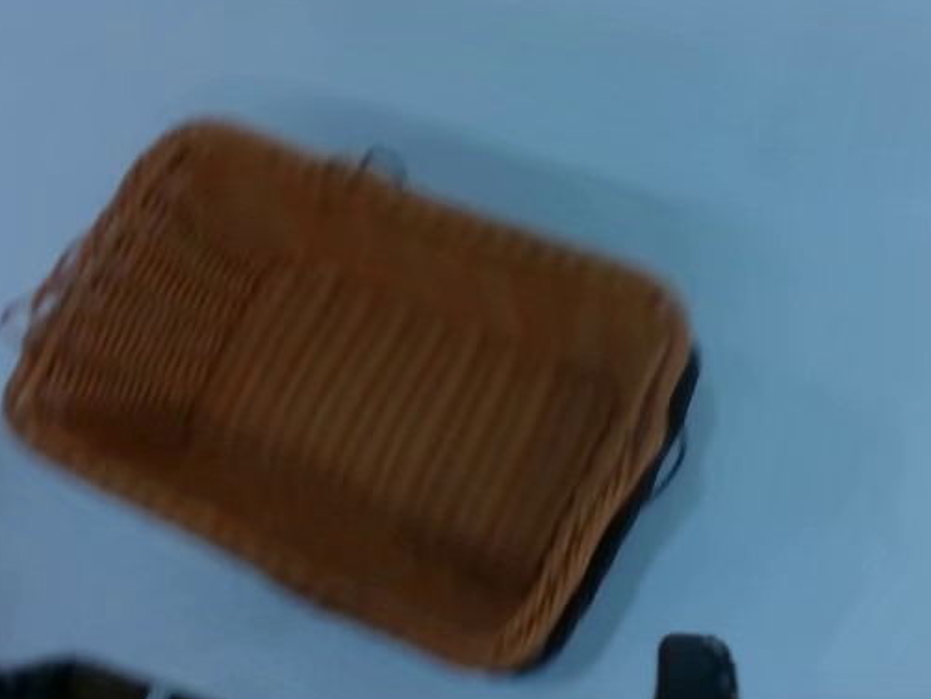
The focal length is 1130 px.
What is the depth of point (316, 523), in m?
0.569
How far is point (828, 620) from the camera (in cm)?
54.7
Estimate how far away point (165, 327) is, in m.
0.591
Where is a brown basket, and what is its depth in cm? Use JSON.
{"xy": [358, 399], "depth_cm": 61.0}
